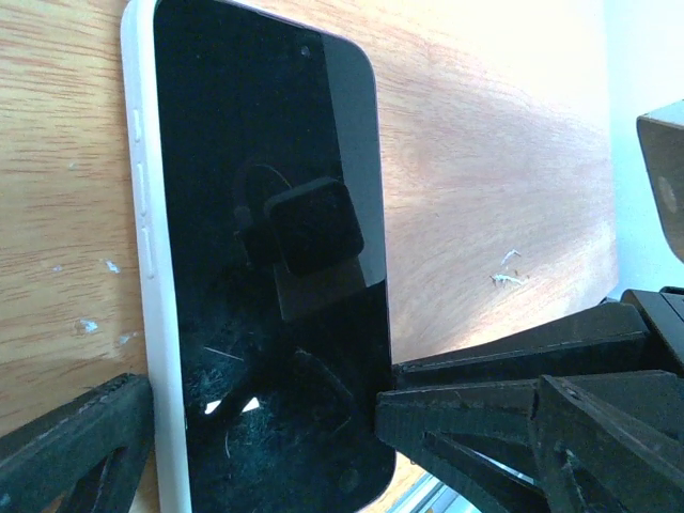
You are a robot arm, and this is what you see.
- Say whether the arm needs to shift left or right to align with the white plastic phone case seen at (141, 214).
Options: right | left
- left
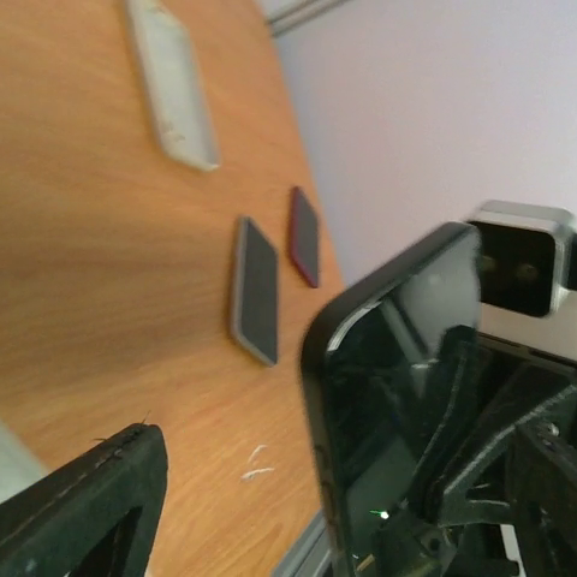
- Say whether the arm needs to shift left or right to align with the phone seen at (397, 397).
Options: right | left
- right
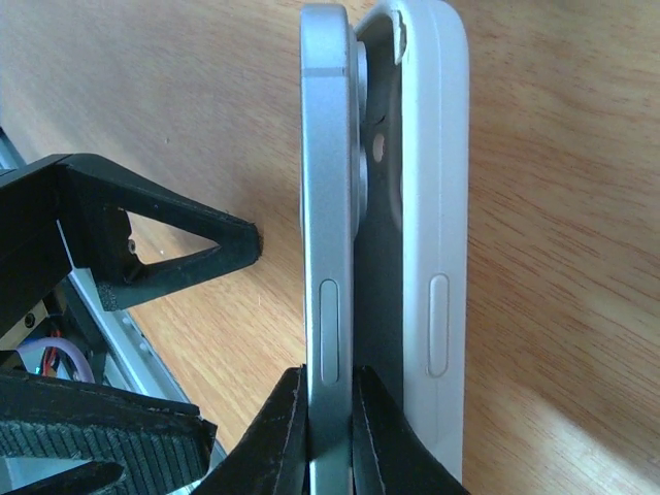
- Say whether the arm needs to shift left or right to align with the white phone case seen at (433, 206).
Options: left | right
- right
